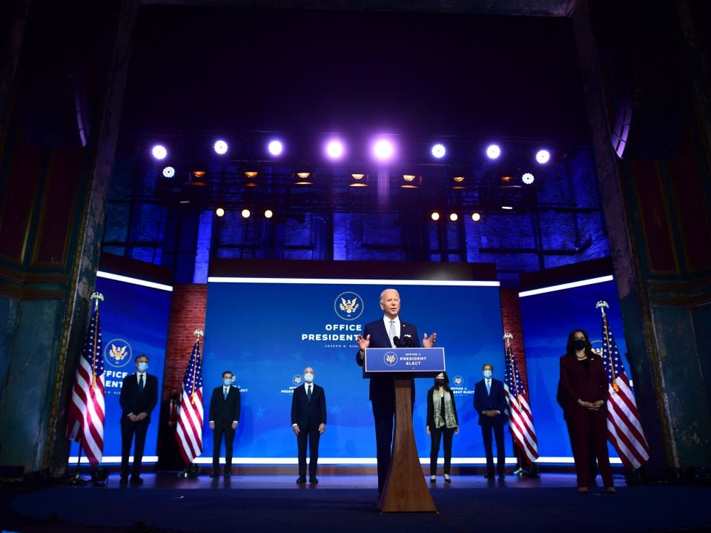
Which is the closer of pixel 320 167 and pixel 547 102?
pixel 547 102

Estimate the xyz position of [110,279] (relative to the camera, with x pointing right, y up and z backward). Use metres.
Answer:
(-5.21, -0.29, -10.58)

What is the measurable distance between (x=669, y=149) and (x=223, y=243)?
11.9 m

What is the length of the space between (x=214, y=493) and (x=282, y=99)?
25.2ft

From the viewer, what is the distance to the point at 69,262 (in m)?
6.31

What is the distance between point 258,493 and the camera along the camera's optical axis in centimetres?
488

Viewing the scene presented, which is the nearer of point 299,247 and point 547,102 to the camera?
point 547,102

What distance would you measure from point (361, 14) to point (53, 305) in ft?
21.7

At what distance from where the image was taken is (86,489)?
4973mm

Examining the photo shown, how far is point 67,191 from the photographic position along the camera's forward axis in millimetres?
6560

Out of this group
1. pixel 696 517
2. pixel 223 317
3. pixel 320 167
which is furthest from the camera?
pixel 320 167

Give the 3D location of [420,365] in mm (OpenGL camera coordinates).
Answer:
(417, -640, -3258)

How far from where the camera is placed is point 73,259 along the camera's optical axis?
634cm

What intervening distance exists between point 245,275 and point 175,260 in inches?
177

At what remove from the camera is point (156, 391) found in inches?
290

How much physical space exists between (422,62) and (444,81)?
656mm

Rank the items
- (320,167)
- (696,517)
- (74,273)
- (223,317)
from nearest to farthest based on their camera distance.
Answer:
(696,517) → (74,273) → (223,317) → (320,167)

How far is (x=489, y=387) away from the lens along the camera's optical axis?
8870mm

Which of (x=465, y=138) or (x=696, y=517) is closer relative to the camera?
(x=696, y=517)

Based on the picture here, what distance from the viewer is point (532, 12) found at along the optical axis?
825 cm

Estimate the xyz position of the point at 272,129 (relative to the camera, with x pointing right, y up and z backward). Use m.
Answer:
(-1.82, 3.00, -10.94)

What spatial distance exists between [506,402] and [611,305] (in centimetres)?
332

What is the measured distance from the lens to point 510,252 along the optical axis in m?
15.7
